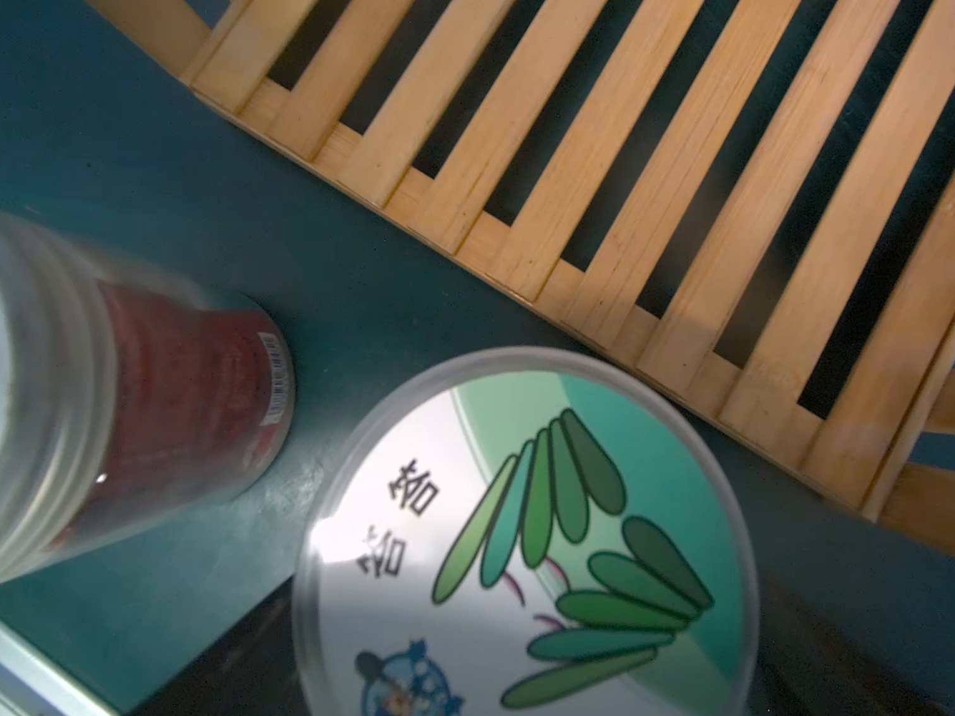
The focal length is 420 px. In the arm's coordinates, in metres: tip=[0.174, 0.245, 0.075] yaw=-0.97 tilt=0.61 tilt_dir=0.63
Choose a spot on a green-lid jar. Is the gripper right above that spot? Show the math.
Green-lid jar: pixel (528, 560)
Spot straight below the gripper: (527, 595)
Gap right in the image ~ 0.001 m
Gap up in the image ~ 0.015 m
Image right, in the arm's axes = (cos(yaw), sin(yaw)) = (cos(-0.97), sin(-0.97)) = (0.565, -0.825)
Image up, in the arm's axes = (-sin(yaw), cos(yaw)) = (0.825, 0.565)
Move = gap right * image right + gap up * image up = 0.001 * (0.565, -0.825) + 0.015 * (0.825, 0.565) = (0.013, 0.008) m
New position = tip + move = (0.174, 0.245) + (0.013, 0.008) = (0.187, 0.253) m
Length of the move = sqrt(0.013**2 + 0.008**2) = 0.015 m
Lined up (within 0.02 m)? 0.015 < 0.02, so yes
